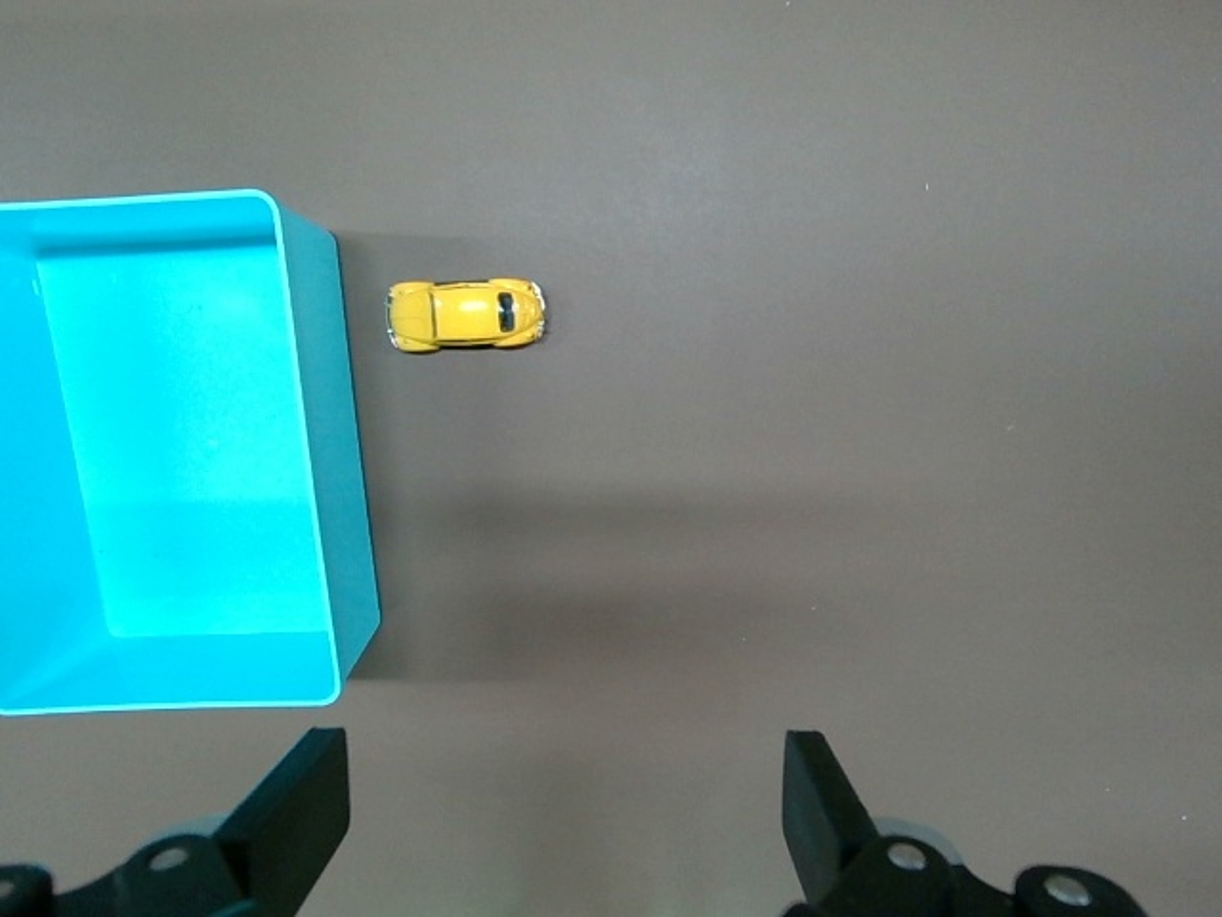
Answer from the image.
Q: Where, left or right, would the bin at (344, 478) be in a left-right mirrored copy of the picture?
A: Right
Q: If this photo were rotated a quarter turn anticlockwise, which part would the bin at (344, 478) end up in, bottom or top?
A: Bottom
